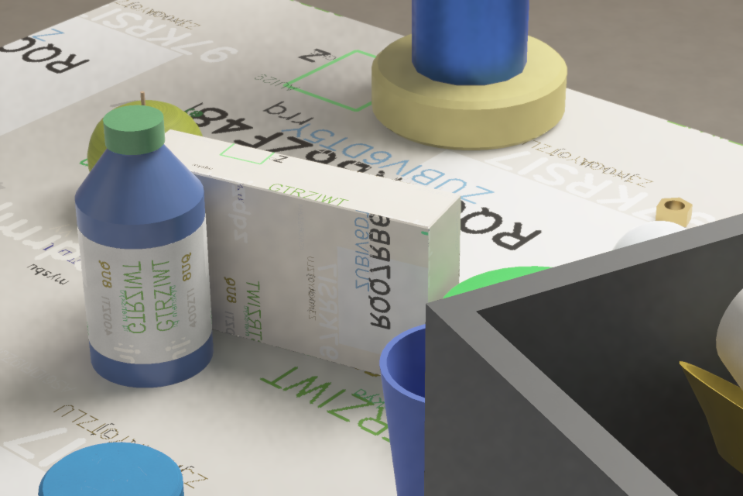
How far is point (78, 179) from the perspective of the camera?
1.16 metres

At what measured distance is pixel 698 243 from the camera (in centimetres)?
73.2

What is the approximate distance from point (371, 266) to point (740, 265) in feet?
0.78

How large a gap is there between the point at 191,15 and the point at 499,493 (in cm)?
78.3

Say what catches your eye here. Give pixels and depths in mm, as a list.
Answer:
- nut (674, 211): 1093 mm

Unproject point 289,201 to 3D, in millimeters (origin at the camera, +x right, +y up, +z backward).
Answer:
(-42, 24, -935)

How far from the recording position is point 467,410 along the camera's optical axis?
26.92 inches

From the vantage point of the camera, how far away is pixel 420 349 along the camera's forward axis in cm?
82.0

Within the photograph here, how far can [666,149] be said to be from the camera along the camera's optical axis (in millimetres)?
1187

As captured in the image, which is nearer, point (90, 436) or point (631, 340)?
point (631, 340)

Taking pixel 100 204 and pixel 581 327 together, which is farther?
pixel 100 204

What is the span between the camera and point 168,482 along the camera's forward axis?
72.5 centimetres

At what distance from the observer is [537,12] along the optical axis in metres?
3.23

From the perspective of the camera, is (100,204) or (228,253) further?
(228,253)

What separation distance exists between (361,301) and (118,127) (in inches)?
6.04

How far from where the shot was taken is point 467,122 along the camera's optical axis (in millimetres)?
1173

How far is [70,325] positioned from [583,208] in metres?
0.32

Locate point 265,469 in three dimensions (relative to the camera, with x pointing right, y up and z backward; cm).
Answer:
(-5.2, -10.7, -89.1)
